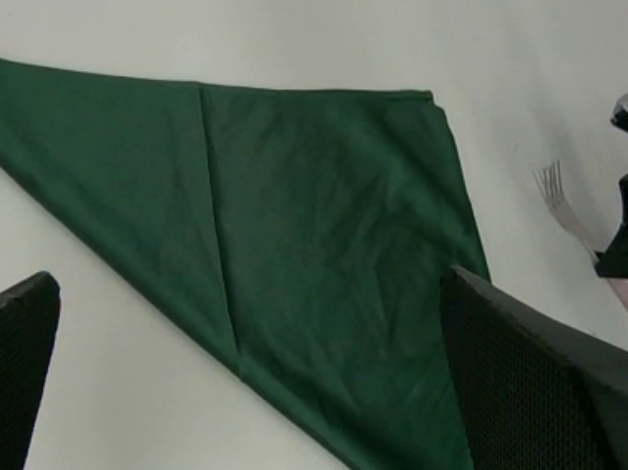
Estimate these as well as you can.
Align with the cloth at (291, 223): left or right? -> right
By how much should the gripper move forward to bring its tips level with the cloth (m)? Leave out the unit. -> 0.233
